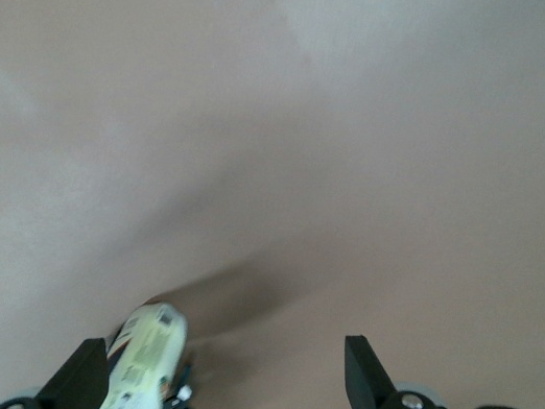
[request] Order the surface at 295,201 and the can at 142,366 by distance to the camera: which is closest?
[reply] the can at 142,366
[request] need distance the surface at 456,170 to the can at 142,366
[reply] 0.382 meters
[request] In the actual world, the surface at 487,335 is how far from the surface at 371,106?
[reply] 0.317 meters
